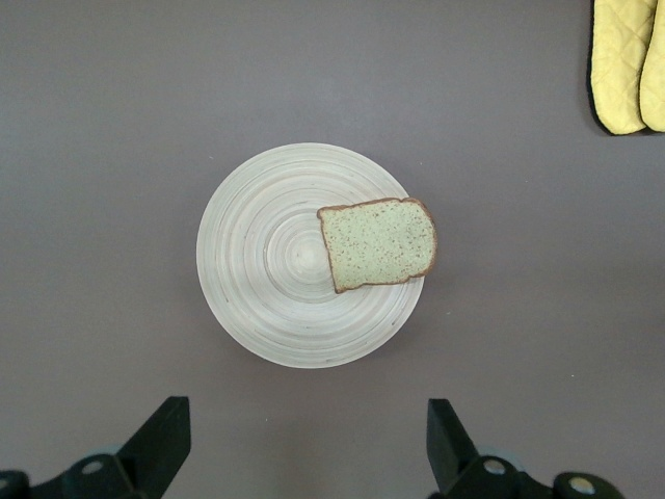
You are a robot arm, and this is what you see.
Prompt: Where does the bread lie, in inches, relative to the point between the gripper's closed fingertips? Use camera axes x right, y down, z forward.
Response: (2.5, -3.0, 13.6)

